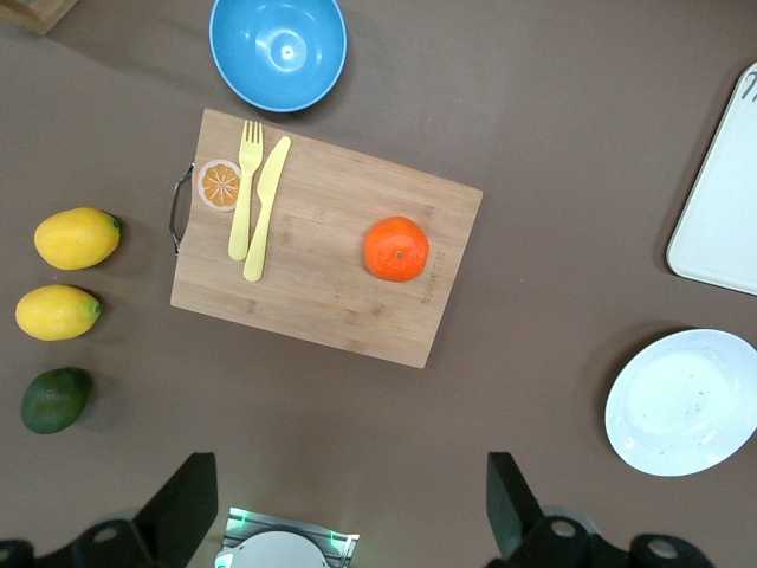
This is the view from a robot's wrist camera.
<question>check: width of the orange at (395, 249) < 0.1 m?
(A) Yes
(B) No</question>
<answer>A</answer>
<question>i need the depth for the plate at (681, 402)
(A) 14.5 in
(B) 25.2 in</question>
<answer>B</answer>
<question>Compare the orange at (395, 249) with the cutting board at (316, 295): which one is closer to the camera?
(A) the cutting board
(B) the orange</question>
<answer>B</answer>
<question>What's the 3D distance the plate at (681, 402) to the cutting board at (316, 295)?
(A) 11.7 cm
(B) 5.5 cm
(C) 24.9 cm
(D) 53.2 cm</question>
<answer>D</answer>
